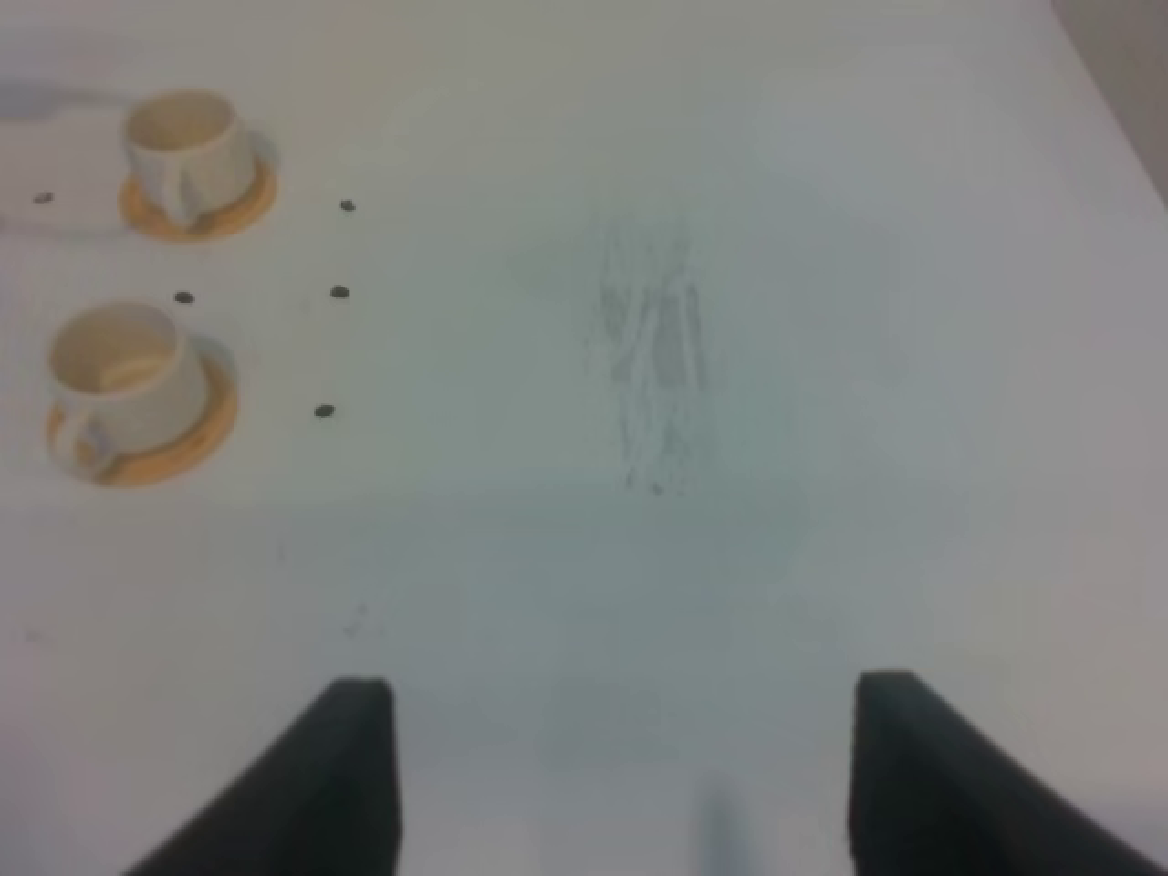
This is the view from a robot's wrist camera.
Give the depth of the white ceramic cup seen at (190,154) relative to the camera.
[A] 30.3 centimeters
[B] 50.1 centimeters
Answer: B
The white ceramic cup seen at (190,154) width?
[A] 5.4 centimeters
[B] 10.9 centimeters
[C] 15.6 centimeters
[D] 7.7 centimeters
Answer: A
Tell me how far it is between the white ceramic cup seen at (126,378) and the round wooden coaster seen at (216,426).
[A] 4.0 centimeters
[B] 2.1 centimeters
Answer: A
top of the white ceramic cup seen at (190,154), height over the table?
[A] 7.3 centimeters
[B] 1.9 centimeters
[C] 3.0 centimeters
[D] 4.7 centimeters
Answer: D
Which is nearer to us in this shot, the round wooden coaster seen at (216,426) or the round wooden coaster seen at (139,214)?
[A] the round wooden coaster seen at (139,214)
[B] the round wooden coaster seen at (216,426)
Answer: B
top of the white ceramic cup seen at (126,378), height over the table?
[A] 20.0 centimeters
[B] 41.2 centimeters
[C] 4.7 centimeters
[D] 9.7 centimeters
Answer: C
